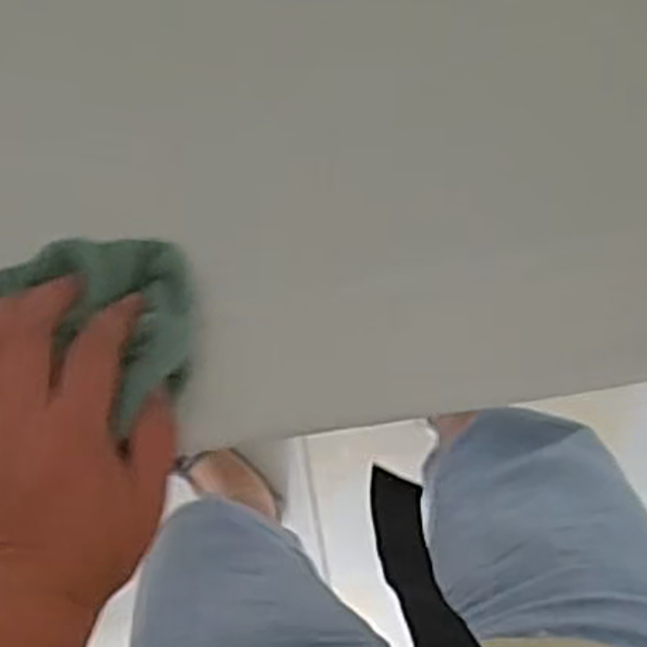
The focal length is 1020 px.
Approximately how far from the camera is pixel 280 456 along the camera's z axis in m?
1.29

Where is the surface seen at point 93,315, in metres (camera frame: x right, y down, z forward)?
(-0.091, -0.002, 0.406)

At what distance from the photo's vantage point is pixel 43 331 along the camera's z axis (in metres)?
0.40

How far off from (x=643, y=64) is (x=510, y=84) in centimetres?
6.2

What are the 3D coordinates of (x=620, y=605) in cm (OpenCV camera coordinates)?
(15.0, 14.4, 50.8)

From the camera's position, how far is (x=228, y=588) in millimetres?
676

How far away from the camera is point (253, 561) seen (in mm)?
708

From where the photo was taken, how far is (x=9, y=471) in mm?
384

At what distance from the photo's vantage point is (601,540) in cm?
58.7

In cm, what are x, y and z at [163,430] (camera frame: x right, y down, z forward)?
(-6.5, 4.4, 40.7)

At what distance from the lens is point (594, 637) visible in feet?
1.62

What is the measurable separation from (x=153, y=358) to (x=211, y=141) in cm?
17.5

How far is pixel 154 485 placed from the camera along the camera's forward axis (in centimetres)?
40.3

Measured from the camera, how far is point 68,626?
37.8 centimetres
